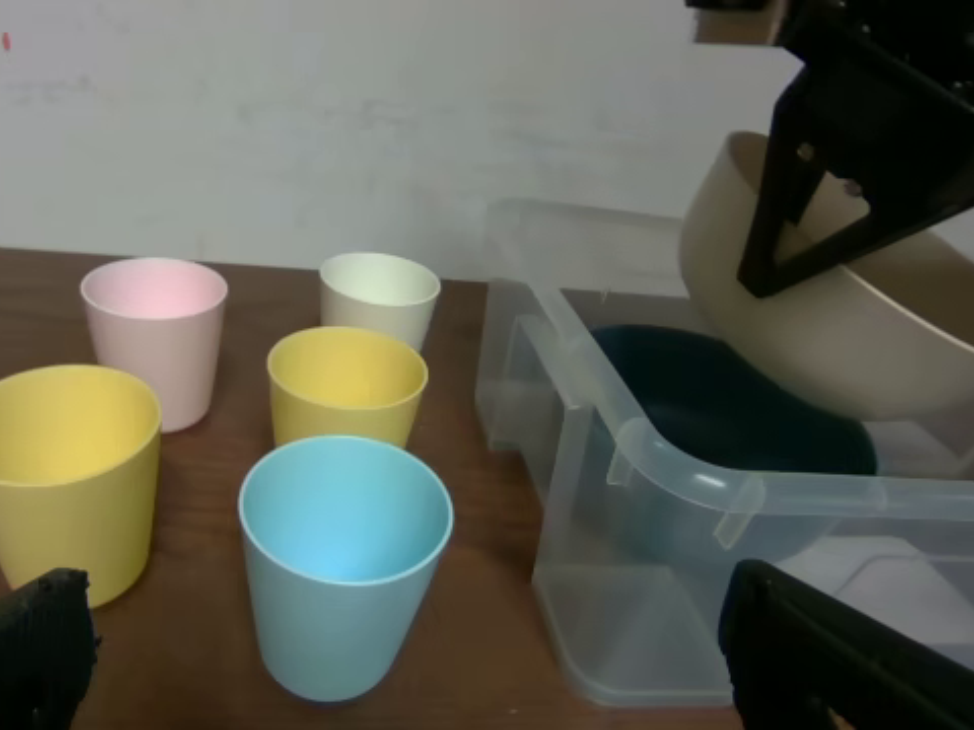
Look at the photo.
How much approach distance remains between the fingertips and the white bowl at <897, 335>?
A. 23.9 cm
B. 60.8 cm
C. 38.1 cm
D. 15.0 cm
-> D
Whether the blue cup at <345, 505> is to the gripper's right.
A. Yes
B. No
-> B
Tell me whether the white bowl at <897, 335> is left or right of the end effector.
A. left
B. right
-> B
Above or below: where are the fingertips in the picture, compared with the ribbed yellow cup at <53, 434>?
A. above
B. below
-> B
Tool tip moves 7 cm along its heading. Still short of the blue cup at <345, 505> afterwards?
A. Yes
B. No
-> A
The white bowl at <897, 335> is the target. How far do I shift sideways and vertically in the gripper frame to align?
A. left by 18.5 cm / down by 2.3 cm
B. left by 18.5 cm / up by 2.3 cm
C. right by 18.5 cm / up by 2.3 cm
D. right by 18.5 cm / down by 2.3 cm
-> D
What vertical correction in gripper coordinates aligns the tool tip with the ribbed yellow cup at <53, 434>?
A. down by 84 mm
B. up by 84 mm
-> A
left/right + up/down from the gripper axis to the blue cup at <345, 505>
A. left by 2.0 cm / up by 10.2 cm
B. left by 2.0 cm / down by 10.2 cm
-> B
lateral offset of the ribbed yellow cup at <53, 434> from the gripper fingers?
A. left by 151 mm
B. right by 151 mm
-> A
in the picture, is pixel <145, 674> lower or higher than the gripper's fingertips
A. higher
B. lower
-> B
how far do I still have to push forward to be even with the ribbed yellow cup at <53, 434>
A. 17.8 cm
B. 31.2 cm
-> A
